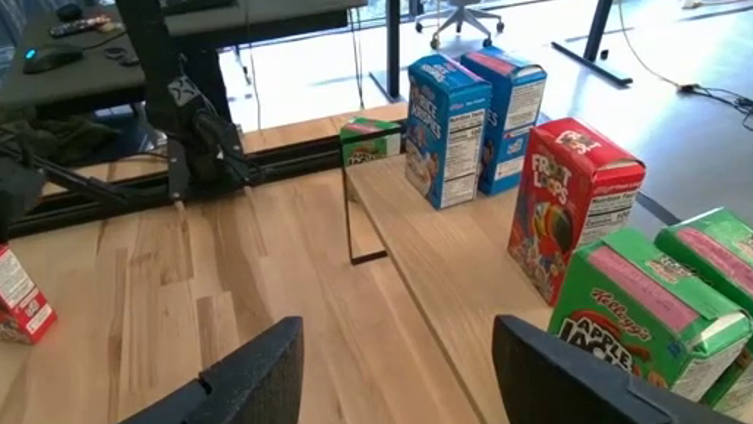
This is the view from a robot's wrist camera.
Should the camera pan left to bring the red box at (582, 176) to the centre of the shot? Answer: no
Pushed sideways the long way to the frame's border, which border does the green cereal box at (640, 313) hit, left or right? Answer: left
